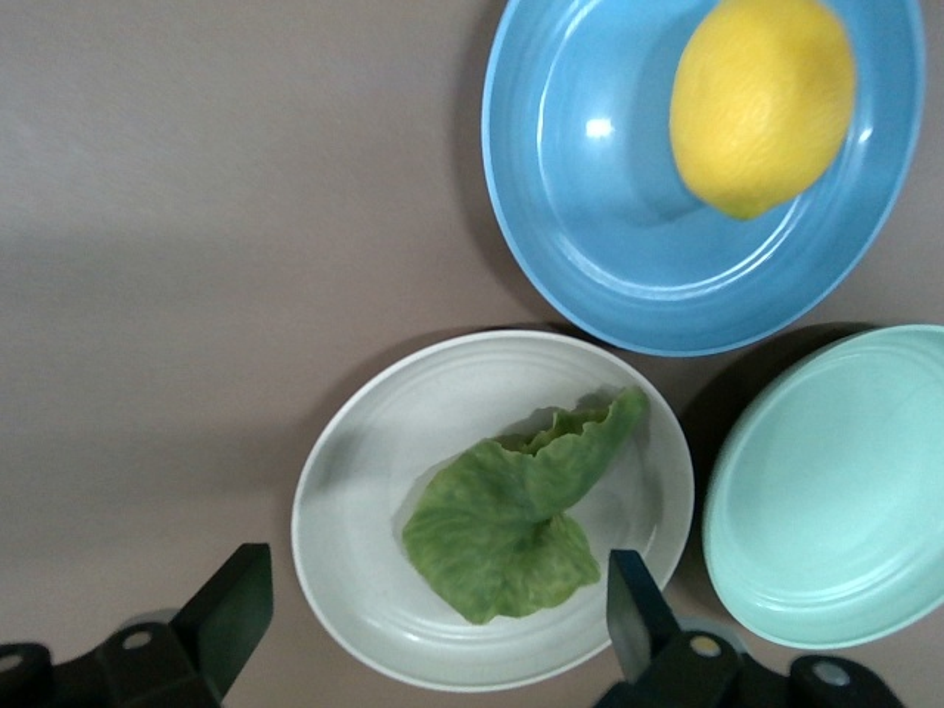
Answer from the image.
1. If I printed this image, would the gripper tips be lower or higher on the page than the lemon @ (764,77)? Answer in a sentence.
In the image, the gripper tips appear lower than the lemon @ (764,77).
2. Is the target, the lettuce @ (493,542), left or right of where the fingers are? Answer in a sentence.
For alignment with the lettuce @ (493,542), the direction of travel is right.
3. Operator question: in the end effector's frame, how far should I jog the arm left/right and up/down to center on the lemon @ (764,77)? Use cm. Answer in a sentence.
To center the lemon @ (764,77) on the tool axis, the gripper moves 11.2 cm right and 15.9 cm up.
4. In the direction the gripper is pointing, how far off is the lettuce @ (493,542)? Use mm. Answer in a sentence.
For the fingertips to be even with the lettuce @ (493,542), the arm must advance 122 mm.
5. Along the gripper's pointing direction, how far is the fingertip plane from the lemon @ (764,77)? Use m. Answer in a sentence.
The lemon @ (764,77) lies ahead of the gripper tips, along the gripper axis, by 0.051 m.
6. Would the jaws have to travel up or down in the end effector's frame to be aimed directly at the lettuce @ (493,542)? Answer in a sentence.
In the gripper's own frame, the vertical direction toward the lettuce @ (493,542) is down.
